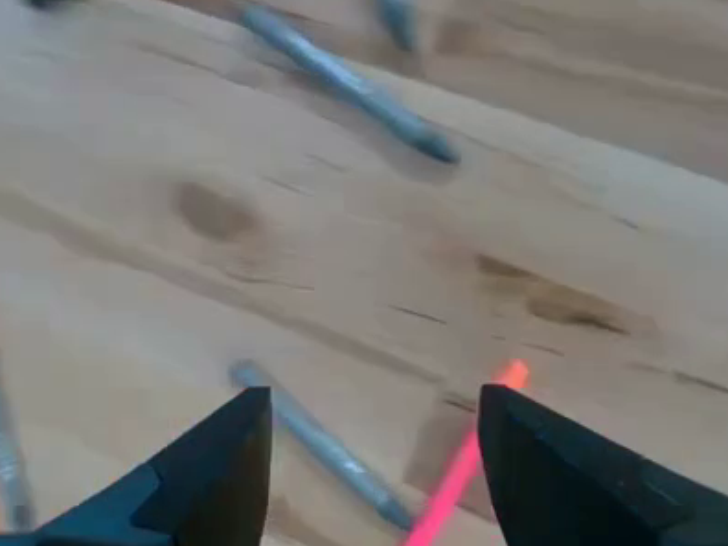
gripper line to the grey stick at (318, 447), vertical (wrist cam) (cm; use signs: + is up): -7
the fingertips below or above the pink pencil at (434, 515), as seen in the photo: above
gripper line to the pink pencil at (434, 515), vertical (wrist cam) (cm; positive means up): -9
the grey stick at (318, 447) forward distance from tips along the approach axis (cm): 9
